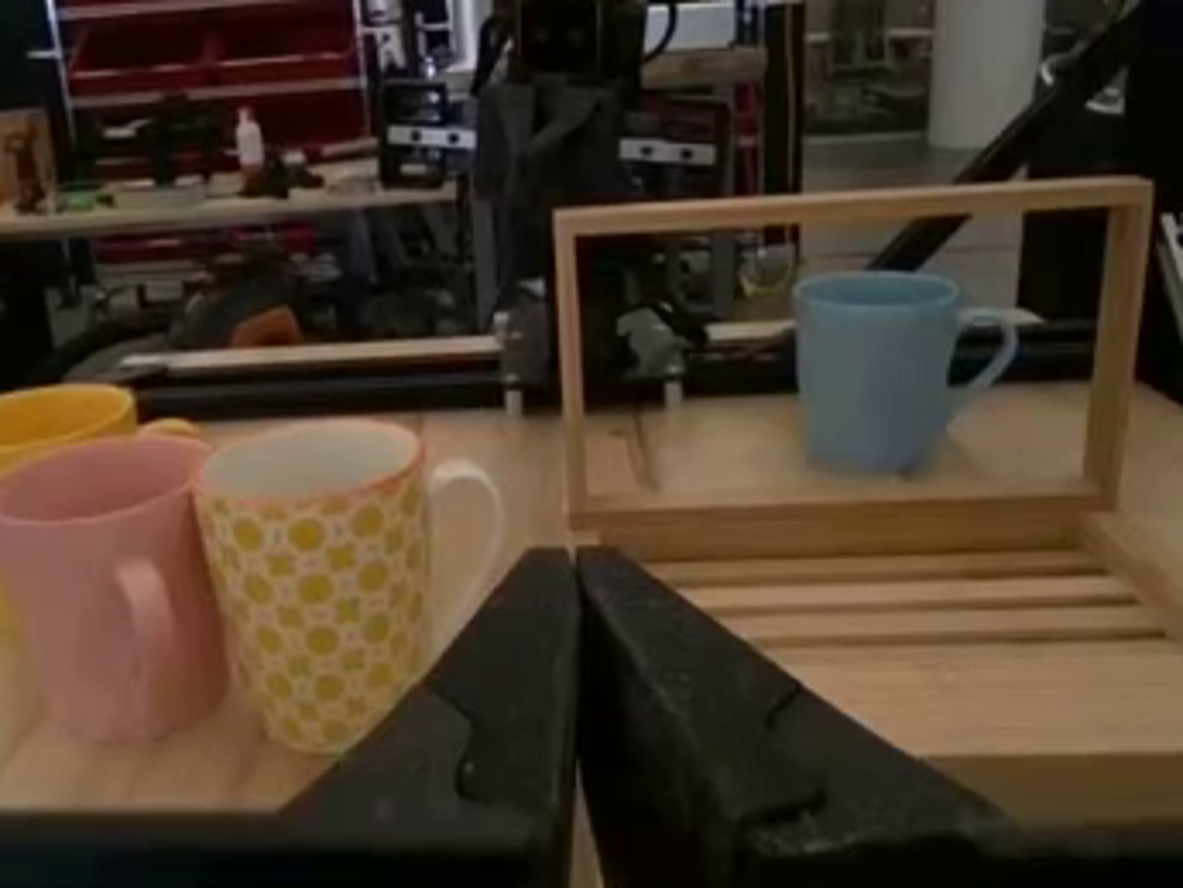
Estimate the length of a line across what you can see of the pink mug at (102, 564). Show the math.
Physical span ≈ 12.0 cm
Endpoints: (93, 443), (117, 737)
Apparent span = √((117 - 93)² + (737 - 443)²) = 295 px
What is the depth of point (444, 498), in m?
0.633
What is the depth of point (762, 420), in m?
0.715
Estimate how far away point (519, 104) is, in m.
0.566
